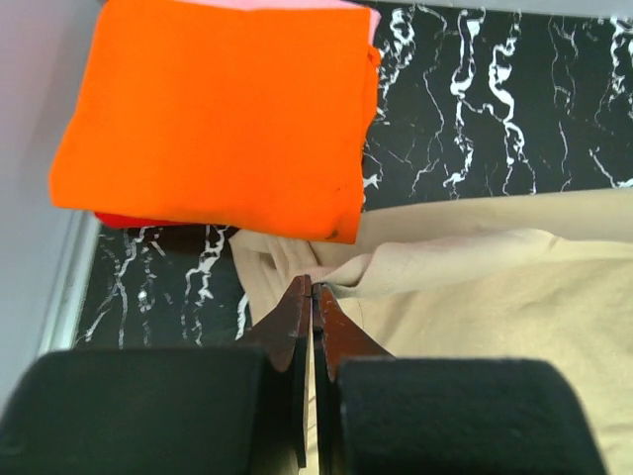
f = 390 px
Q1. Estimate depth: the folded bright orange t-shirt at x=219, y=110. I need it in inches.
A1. 11.4 inches

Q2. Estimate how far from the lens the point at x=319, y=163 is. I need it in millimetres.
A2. 282 millimetres

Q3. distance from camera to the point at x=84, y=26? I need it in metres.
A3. 0.394 metres

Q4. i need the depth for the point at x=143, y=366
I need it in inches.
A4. 1.3 inches

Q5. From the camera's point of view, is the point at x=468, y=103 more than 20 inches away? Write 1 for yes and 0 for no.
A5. 0

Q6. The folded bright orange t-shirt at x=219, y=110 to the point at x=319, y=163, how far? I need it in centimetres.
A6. 8.7 centimetres

